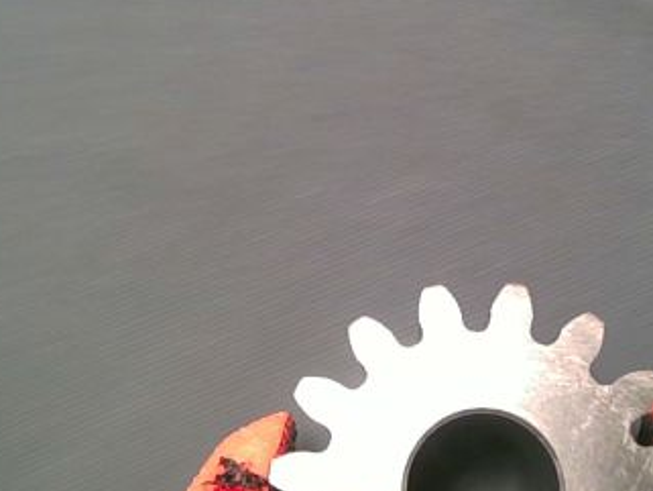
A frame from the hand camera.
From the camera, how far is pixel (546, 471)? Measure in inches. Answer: 2.9in.
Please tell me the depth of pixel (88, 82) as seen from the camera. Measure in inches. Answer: That's 5.0in.
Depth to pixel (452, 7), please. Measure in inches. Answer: That's 4.9in.
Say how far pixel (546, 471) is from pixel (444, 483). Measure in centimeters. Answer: Roughly 1.1cm in a straight line.
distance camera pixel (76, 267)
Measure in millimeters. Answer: 121mm, roughly.
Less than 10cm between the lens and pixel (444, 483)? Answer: Yes
